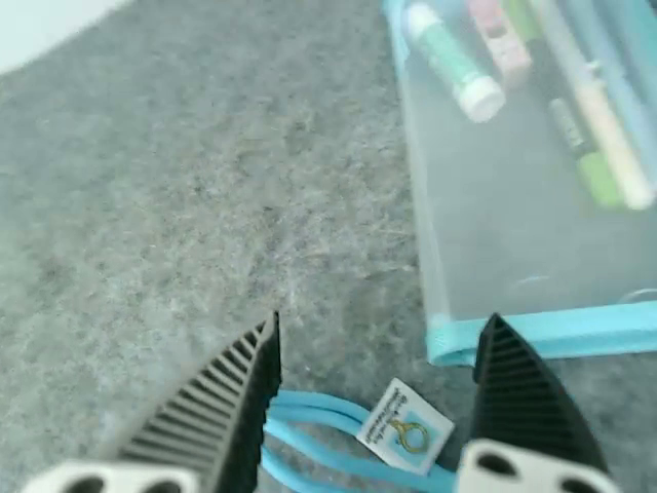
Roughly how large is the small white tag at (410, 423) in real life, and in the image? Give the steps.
True size ≈ 2.6 cm
Edge pixels: (386, 462), (425, 402)
Size in pixels = √((425 − 386)² + (462 − 402)²) = 72 px
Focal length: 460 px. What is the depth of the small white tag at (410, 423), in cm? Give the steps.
Depth = focal length × true size / size in pixels = 460 × 2.6 / 72 = 16.6 cm
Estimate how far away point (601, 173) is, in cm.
19.1
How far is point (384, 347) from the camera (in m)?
0.188
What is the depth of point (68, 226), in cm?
25.4
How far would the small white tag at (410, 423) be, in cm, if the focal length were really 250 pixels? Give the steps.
Depth = focal length × true size / size in pixels = 250 × 2.6 / 72 = 9.0 cm
